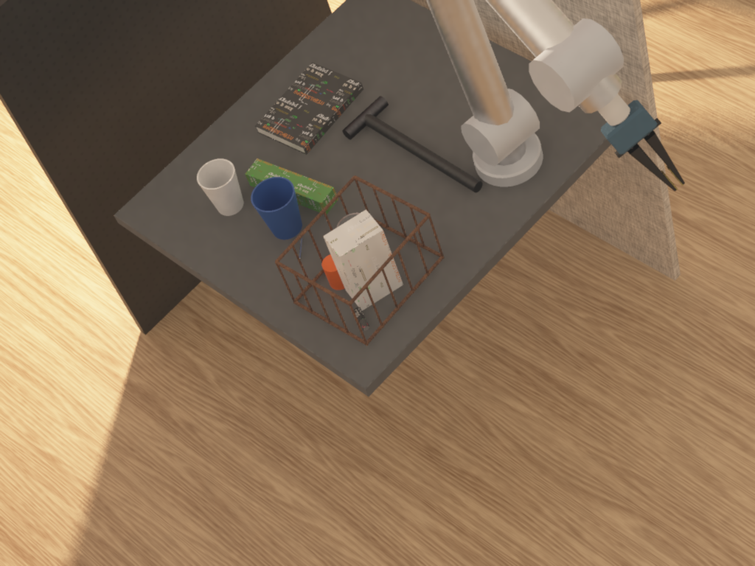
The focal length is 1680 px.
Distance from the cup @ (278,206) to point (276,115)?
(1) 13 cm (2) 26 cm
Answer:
2
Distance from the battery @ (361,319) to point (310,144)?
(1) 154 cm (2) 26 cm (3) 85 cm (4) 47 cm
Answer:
4
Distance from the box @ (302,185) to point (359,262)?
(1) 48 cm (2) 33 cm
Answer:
2
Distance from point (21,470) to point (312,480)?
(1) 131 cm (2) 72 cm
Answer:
2
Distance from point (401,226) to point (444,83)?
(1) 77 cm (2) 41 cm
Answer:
2
